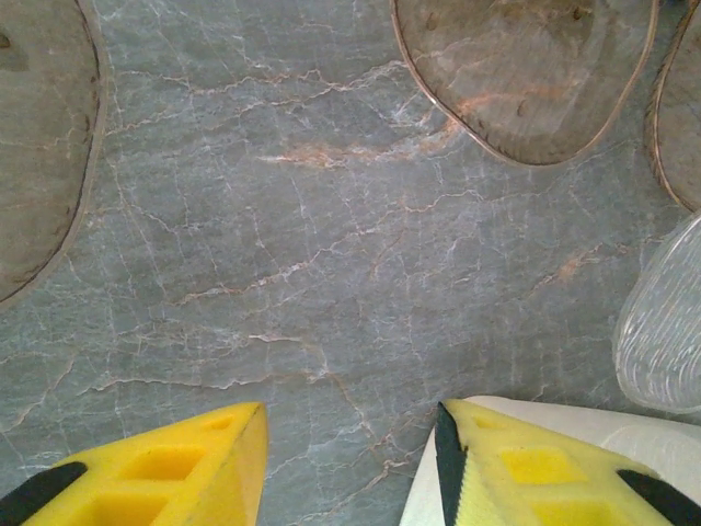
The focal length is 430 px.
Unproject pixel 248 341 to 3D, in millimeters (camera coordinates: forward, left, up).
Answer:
(193, 43, -35)

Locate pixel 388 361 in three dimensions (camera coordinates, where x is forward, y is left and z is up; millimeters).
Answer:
(218, -22, -49)

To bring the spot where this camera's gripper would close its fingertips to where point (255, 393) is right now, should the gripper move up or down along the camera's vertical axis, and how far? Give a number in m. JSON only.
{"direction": "down", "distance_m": 0.025}

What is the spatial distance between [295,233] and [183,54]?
0.277 feet

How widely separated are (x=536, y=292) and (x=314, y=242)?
0.135m

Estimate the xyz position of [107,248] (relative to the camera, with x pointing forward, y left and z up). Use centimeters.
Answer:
(16.9, 9.3, 0.6)

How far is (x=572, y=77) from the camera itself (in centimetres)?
23.4

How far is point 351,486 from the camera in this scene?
8.68 inches

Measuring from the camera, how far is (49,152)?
0.158 m

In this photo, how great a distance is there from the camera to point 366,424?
0.219m

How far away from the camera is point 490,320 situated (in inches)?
9.34

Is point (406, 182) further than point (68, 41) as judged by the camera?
Yes

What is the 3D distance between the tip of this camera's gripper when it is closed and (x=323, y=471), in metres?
0.139

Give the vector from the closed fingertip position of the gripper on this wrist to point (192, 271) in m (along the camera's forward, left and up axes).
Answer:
(0.087, 0.065, 0.032)

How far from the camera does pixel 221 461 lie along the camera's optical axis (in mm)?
66

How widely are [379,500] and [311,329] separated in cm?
10.4

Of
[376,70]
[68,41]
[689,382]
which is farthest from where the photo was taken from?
[689,382]

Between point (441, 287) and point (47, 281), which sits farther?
point (441, 287)

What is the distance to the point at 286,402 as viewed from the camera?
0.203m

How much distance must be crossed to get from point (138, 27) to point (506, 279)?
0.685 ft

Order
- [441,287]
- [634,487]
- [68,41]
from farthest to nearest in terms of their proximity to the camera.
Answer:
[441,287] → [68,41] → [634,487]

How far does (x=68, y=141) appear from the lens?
16.0 centimetres

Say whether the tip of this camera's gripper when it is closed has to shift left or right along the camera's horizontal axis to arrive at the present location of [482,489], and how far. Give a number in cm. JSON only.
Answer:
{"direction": "right", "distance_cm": 1.9}

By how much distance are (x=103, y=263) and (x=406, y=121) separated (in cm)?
14.7

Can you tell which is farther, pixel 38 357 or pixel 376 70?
pixel 376 70

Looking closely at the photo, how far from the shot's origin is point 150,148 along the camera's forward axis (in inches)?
6.66

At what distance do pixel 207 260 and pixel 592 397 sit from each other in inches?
9.85
